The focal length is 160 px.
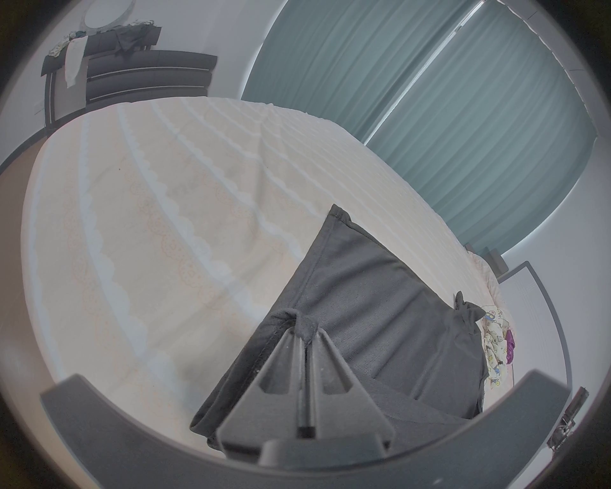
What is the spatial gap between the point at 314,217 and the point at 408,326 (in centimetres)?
19.8

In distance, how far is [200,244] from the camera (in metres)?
0.13

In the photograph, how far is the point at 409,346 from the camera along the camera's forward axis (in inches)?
6.55

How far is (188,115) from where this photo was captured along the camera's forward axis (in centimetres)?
24.3

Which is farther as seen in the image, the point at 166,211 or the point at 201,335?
the point at 166,211

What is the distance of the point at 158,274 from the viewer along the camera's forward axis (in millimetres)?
99

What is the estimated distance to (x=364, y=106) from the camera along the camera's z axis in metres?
1.11

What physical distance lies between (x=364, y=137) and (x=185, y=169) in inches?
60.47

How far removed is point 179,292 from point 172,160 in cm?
17.3

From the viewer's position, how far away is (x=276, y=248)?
0.17 meters

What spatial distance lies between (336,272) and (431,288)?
268mm

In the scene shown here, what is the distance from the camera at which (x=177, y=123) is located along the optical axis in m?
0.21

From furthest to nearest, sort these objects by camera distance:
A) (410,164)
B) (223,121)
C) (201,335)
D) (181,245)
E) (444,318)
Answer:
(410,164) > (223,121) > (444,318) > (181,245) > (201,335)

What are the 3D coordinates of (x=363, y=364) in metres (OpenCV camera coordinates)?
(0.054, 0.112, 0.128)

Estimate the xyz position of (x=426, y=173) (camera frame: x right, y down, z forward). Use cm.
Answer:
(104.4, -60.3, 114.8)

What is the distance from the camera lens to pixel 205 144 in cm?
21.2

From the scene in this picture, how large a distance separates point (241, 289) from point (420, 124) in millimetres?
1628

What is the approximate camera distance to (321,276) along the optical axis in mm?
169

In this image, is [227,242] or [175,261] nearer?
[175,261]

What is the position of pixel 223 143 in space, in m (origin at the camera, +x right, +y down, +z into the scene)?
(-0.138, -0.172, 0.237)

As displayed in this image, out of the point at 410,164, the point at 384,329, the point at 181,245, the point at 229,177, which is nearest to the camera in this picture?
the point at 181,245

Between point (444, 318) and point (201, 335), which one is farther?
point (444, 318)

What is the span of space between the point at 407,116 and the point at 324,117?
73.5cm
